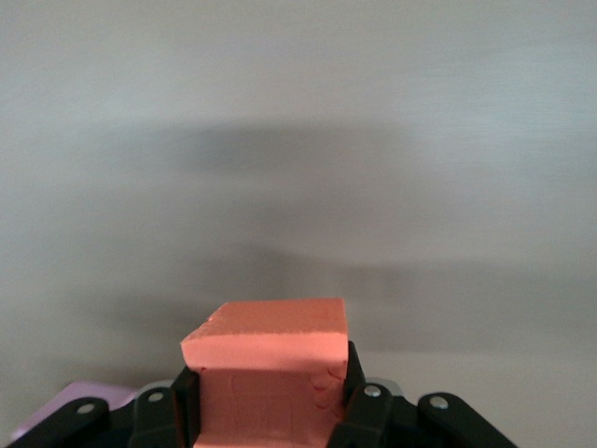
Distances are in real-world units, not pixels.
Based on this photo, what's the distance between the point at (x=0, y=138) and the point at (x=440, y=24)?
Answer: Roughly 33.1 cm
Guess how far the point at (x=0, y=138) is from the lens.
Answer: Roughly 28.4 cm
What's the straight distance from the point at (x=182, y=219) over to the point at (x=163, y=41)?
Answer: Roughly 12.2 cm
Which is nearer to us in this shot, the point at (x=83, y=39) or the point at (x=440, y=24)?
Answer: The point at (x=440, y=24)
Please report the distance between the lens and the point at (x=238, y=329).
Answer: Roughly 13.3 cm
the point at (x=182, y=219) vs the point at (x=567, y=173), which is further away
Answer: The point at (x=182, y=219)
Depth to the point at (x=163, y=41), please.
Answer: Roughly 23.9 cm
